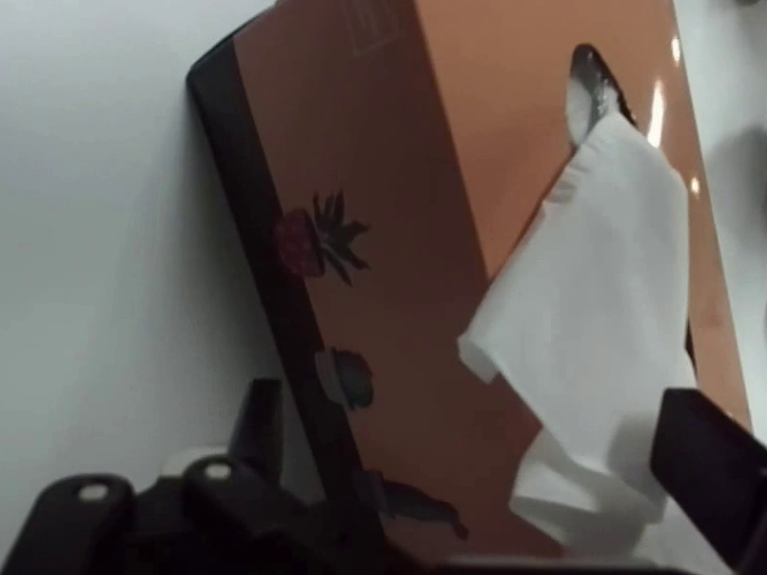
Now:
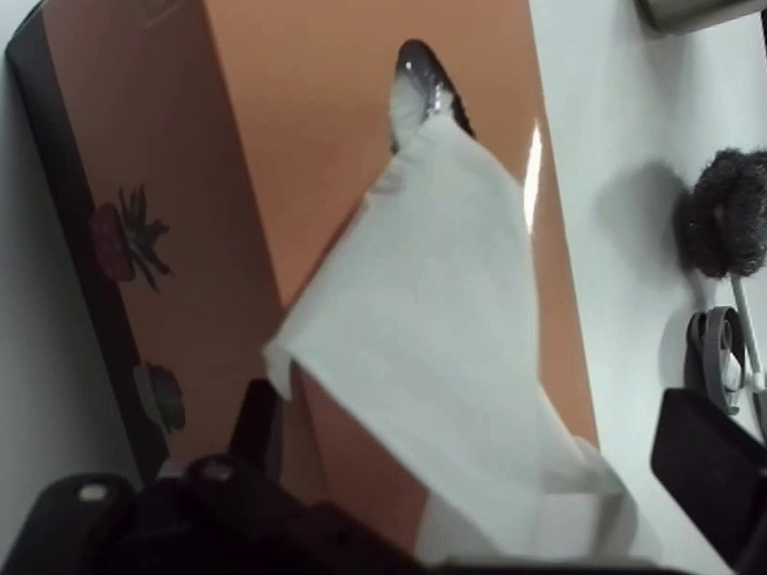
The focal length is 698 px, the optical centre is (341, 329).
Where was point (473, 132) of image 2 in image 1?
[636, 124]
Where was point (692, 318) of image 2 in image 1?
out of view
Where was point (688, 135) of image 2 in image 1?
out of view
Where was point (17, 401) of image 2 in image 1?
[211, 389]
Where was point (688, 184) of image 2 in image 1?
out of view
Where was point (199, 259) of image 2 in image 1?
[401, 255]
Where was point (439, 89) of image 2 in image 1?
[605, 85]
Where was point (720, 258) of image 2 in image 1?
out of view
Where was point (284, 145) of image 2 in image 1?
[487, 150]
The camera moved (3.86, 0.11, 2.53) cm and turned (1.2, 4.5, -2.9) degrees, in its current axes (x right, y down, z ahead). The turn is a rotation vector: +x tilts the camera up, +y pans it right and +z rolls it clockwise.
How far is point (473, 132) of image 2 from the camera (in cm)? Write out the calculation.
Match in image 1: (636, 124)
Lens distortion: small
Without the rotation = (636, 124) rotated by (-1.2, -4.5, 2.9) degrees = (581, 159)
Parallax in x = 581 - 473 = 108 px
Pixels from centre = 581 - 341 = 240 px
Depth = (focal length * move right - pixels from centre * move ahead) / parallax = (698 * 3.86 - 240 * 2.53) / 108 = (2694.28 - 607.2) / 108 = 2087.08 / 108 = 19.3 cm
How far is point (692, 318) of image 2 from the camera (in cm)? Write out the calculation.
Match in image 1: out of view, so can't triangulate
Depth by eye ~ 56.5 cm
